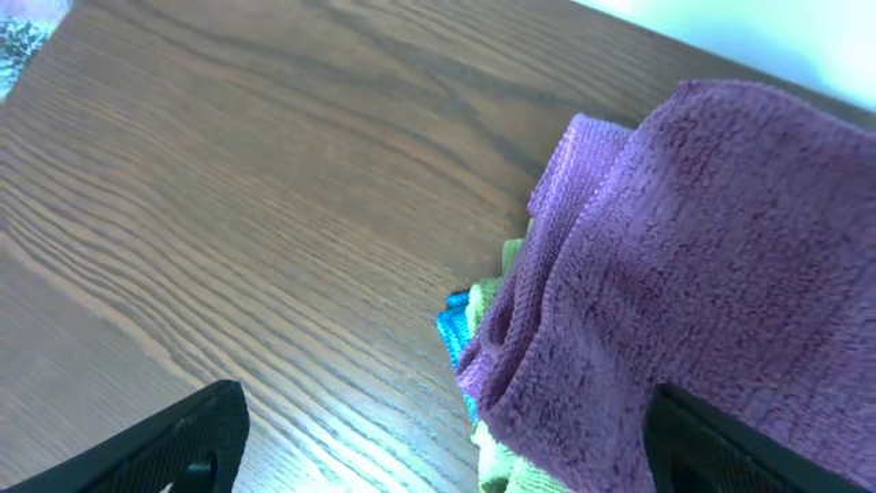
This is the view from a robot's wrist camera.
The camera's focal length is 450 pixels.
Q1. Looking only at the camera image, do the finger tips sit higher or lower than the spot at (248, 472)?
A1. Higher

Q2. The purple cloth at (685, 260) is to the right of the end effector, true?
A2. Yes

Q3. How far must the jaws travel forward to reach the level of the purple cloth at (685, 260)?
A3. 5.0cm

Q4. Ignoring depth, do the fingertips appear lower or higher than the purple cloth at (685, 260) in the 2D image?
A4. Lower

